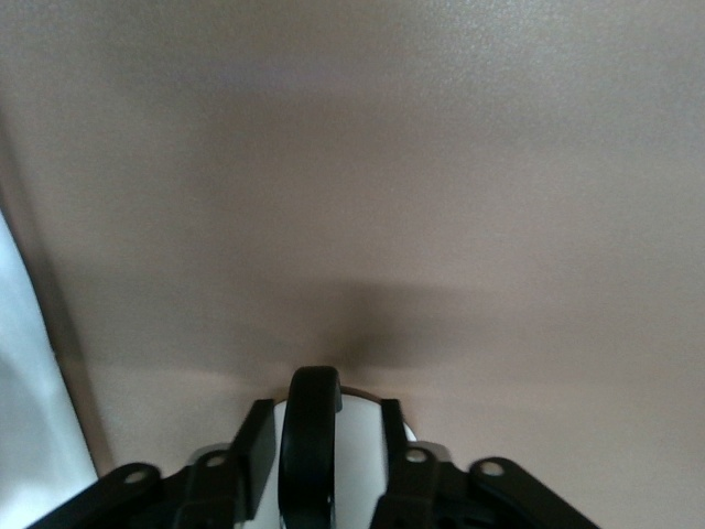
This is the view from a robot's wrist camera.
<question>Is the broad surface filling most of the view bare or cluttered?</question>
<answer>Mostly bare</answer>
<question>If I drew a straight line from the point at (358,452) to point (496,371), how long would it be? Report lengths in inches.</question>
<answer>Approximately 2.7 inches</answer>
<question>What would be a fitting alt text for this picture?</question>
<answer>Black gripper facing a plain beige surface</answer>
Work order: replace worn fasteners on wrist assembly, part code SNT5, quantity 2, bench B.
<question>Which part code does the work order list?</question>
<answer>The work order lists part code SNT5.</answer>
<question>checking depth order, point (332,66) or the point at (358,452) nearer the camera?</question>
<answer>Point (332,66)</answer>
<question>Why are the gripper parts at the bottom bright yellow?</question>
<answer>They aren't yellow; they're black.</answer>
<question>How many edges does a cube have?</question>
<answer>Twelve edges</answer>
